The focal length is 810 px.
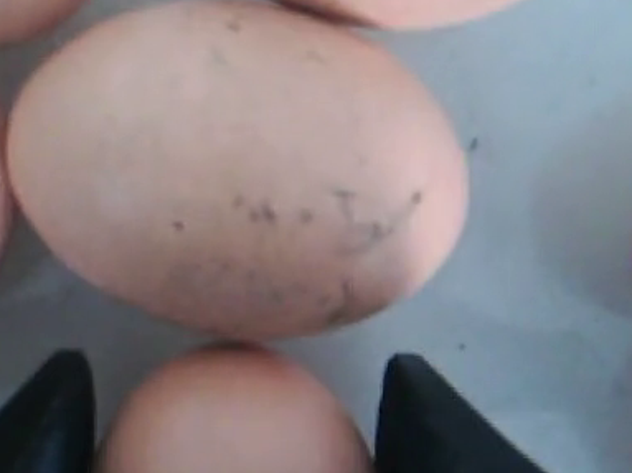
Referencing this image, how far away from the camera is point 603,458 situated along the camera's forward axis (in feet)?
0.470

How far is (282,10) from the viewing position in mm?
93

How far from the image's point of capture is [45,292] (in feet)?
0.439

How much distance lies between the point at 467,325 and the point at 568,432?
2.4 centimetres

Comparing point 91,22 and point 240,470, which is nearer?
point 240,470

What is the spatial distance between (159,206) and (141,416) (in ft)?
0.092

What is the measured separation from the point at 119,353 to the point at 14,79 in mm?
48

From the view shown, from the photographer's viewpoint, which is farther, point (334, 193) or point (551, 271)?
point (551, 271)

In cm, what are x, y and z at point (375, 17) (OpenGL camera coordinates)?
(0.7, 2.5, -9.4)

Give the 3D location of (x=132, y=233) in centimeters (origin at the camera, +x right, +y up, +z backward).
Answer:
(-1.9, 0.0, -8.3)

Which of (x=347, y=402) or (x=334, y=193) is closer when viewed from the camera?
(x=334, y=193)

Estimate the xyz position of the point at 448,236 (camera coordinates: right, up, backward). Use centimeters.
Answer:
(1.5, 0.0, -9.7)

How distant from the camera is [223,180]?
0.082 meters

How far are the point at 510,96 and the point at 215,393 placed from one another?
0.073 metres

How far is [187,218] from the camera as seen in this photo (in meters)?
0.082

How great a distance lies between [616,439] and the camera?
0.143m

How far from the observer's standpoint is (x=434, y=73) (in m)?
0.135

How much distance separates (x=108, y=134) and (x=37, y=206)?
0.53 inches

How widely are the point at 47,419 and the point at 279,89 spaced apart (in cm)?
4.6

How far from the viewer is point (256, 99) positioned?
0.272 feet

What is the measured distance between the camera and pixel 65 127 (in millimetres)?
84
